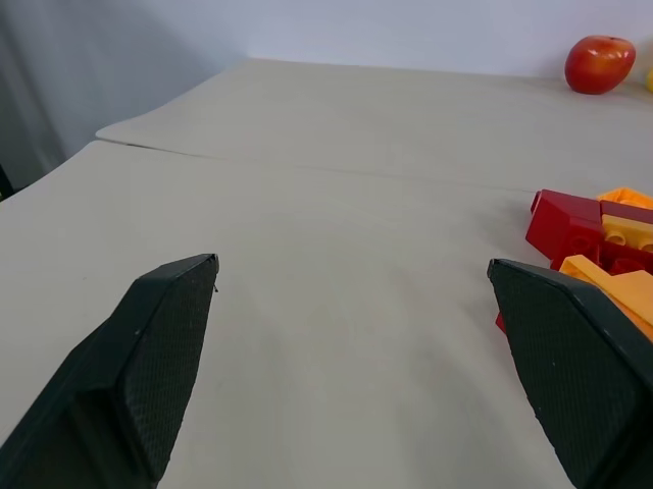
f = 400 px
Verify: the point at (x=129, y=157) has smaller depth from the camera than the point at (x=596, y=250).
no

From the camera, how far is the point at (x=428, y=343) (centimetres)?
17.6 centimeters

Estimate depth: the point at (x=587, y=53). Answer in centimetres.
53.4 centimeters

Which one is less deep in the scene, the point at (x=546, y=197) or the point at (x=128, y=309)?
the point at (x=128, y=309)

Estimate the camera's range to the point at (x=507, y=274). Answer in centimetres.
9.6 centimeters

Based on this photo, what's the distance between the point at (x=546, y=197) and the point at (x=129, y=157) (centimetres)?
31.5 centimeters

